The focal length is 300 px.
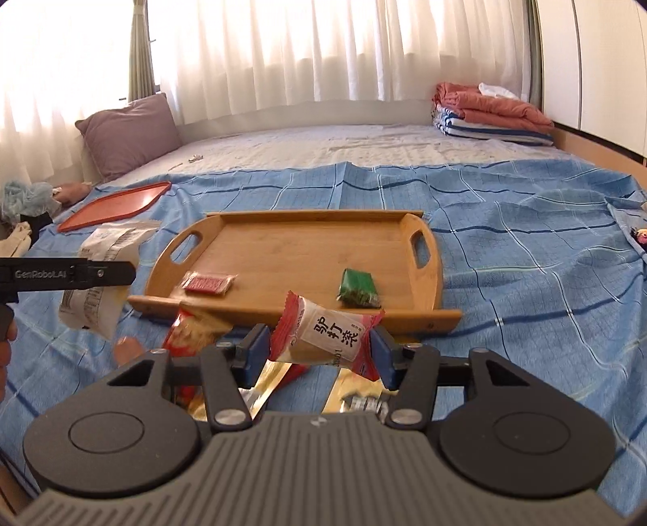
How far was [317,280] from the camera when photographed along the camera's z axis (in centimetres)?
36.2

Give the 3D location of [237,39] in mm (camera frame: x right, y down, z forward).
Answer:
(-463, -1231, 1334)

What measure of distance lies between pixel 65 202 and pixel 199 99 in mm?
1030

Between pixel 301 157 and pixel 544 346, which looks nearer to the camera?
pixel 544 346

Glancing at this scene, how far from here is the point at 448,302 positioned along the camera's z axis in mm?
309

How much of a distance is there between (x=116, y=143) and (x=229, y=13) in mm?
956

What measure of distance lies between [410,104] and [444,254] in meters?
1.394

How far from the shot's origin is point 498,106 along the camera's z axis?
1027 mm

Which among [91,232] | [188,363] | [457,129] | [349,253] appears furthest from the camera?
[457,129]

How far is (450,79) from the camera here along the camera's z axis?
1.343 metres

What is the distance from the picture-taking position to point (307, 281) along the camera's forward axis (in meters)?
0.361

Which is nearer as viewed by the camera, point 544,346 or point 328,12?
point 544,346

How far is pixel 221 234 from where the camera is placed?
1.595ft

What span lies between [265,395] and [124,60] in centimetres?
195.9

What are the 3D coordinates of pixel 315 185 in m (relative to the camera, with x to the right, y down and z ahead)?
(-0.009, -0.155, 0.645)

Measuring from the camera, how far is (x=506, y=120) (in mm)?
1038

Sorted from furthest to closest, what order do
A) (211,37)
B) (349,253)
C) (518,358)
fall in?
(211,37) > (349,253) > (518,358)

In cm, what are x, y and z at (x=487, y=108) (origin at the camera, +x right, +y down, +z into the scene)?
(72.5, -64.3, 104.3)

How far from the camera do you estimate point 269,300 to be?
13.14 inches

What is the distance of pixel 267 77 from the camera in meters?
1.456

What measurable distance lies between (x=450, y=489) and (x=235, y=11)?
192.4 cm

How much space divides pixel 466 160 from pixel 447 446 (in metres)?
0.953

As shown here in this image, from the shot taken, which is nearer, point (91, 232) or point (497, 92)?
point (91, 232)
